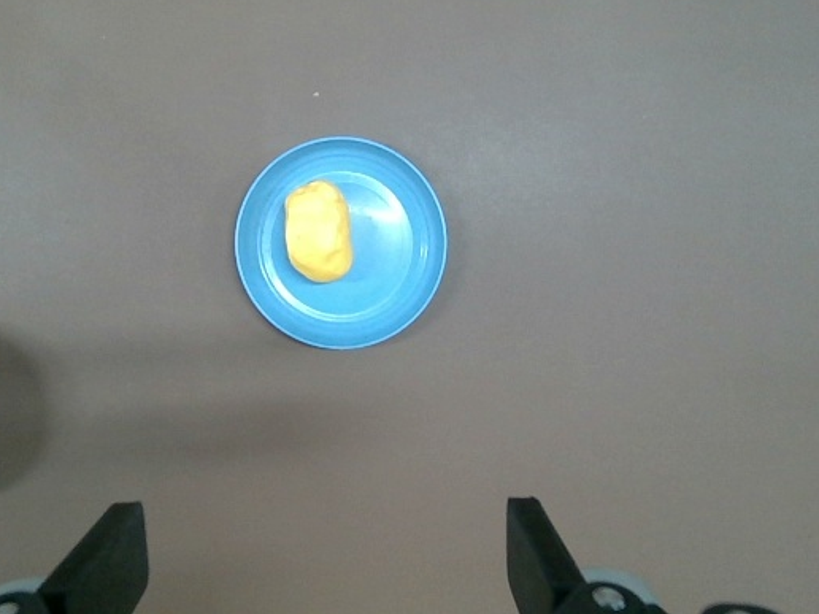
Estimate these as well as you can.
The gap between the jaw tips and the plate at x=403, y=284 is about 42.6 centimetres.
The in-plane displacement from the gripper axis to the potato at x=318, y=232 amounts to 2.8 centimetres to the left and 6.3 centimetres up.
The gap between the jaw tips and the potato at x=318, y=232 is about 39.2 centimetres.
